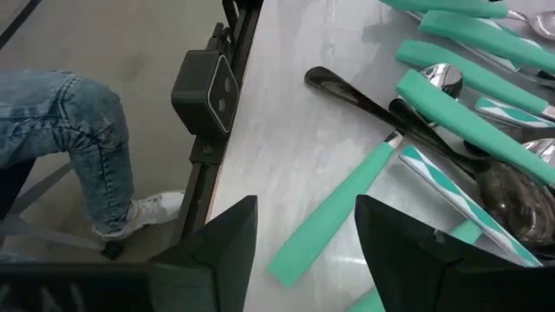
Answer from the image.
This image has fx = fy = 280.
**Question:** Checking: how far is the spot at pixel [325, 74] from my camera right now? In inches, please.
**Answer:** around 8.8 inches

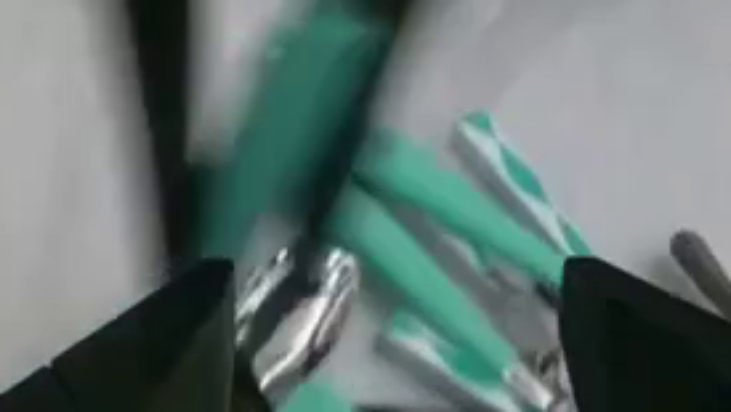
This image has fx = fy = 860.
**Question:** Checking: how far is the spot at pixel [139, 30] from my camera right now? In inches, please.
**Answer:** around 4.1 inches

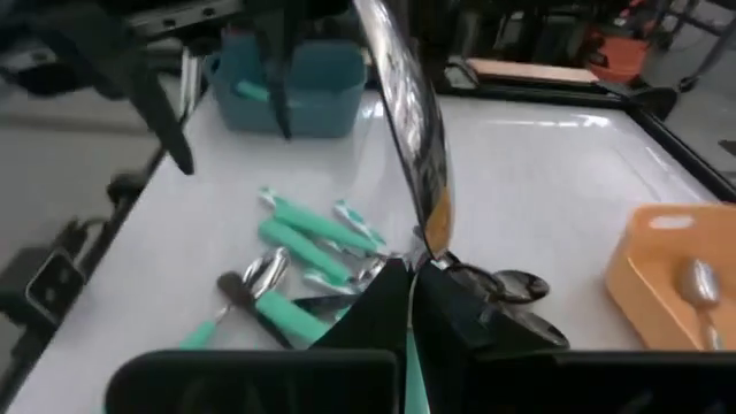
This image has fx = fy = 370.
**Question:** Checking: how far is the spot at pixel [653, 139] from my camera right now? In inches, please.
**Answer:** around 23.4 inches

